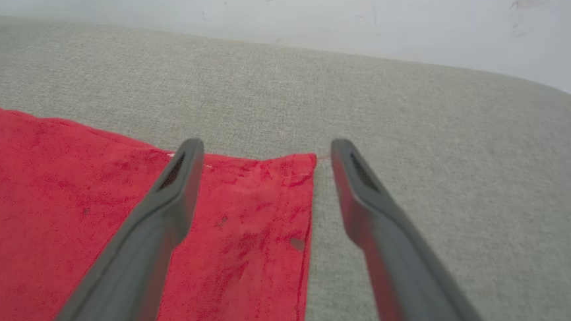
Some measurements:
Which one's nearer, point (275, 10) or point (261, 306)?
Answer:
point (261, 306)
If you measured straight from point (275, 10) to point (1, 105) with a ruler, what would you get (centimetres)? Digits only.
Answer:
38.4
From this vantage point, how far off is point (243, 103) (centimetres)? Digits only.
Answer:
24.3
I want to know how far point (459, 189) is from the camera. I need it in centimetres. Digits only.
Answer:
20.9
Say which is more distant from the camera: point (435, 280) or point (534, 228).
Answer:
point (534, 228)
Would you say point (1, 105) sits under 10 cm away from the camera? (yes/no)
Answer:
No
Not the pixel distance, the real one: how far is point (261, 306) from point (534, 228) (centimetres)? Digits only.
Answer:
16.4
